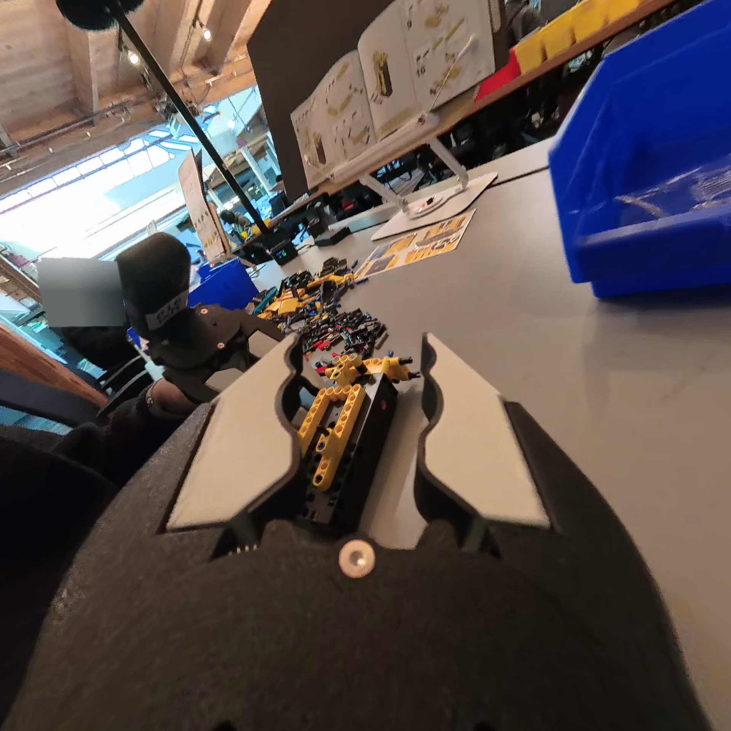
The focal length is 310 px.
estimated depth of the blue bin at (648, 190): 25.4 cm
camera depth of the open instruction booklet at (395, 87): 42.4 cm
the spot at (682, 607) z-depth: 9.8 cm
